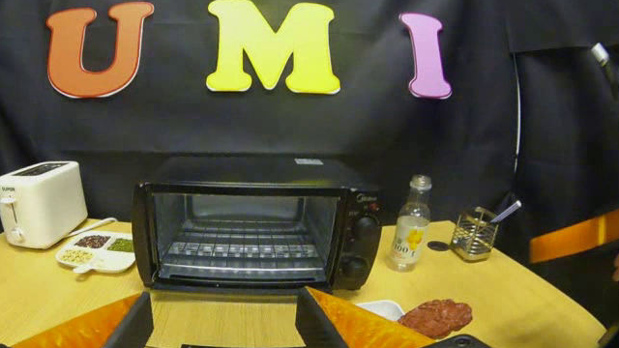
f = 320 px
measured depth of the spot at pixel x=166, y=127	66.8 cm.
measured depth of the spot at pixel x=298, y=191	38.3 cm.
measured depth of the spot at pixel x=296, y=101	74.6 cm.
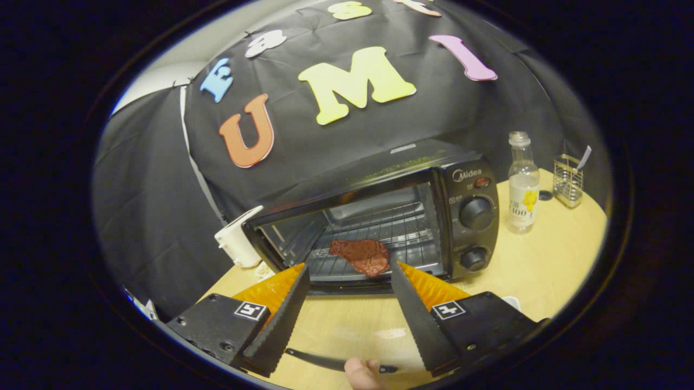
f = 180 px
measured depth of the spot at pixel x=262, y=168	62.8 cm.
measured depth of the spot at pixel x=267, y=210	26.0 cm.
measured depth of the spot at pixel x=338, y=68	44.7 cm.
